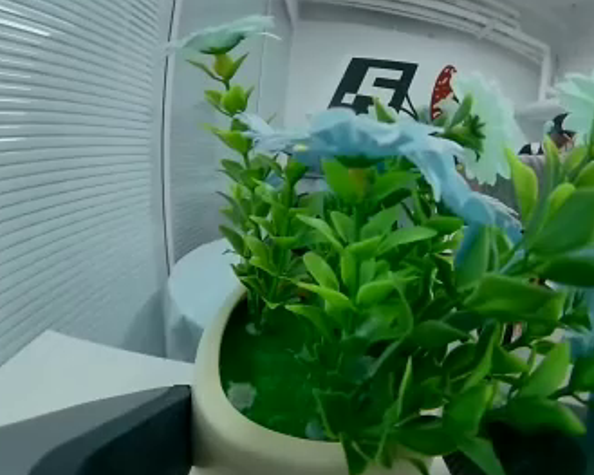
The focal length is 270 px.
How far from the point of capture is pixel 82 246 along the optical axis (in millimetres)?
535

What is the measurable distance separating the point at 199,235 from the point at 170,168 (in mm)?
357

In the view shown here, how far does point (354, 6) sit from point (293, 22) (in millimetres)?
672

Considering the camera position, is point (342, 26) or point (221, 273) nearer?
point (221, 273)

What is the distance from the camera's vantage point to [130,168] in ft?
2.208

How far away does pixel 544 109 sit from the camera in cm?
208.1

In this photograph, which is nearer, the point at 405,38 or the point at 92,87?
the point at 92,87

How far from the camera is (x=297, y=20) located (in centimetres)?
255.1

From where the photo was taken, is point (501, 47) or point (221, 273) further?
point (501, 47)

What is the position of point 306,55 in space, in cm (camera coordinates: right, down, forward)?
(7.0, -198.8, 268.0)

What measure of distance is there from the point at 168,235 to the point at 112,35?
599 millimetres

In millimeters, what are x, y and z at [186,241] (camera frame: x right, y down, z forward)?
(-427, 12, 1028)

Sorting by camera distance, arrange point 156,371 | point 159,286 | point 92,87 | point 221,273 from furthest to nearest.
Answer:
1. point 159,286
2. point 221,273
3. point 92,87
4. point 156,371

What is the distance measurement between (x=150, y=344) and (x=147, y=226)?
386 millimetres

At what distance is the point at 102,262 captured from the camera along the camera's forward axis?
23.67 inches

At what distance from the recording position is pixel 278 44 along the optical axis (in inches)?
80.10

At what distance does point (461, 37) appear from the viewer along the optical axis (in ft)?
8.045

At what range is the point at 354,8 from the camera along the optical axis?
2.528m

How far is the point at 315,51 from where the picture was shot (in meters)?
2.666

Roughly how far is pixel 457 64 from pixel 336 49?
1389mm

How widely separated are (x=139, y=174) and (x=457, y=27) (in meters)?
3.500

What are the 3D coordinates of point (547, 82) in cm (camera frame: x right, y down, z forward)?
(285.5, -186.9, 219.5)

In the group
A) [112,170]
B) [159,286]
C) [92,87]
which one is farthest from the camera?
[159,286]
